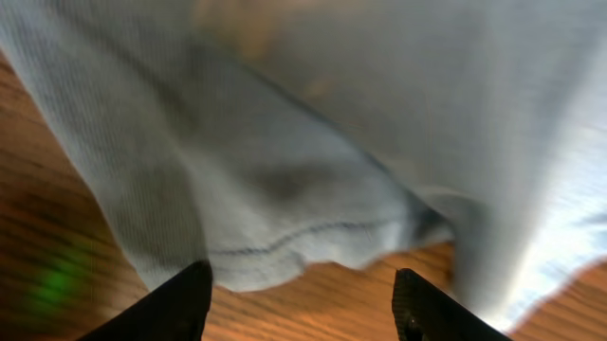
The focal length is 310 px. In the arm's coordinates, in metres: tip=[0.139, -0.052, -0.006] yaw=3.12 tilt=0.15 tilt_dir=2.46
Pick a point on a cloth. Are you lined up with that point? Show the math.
Cloth: at (262, 186)
Where the gripper would land: (299, 266)
Gap right in the image: about -0.011 m
Gap up in the image: about 0.032 m
Image right, in the arm's axes = (cos(yaw), sin(yaw)) = (cos(3.12), sin(3.12)) = (-1.000, 0.022)
Image up, in the arm's axes = (-sin(yaw), cos(yaw)) = (-0.022, -1.000)
Move = gap right * image right + gap up * image up = -0.011 * (-1.000, 0.022) + 0.032 * (-0.022, -1.000) = (0.010, -0.032) m
New position = tip + move = (0.139, -0.052) + (0.010, -0.032) = (0.149, -0.084) m
Length of the move = sqrt(0.010^2 + (-0.032)^2) = 0.034 m
Lined up (within 0.02 m)? 0.034 >= 0.02, so no
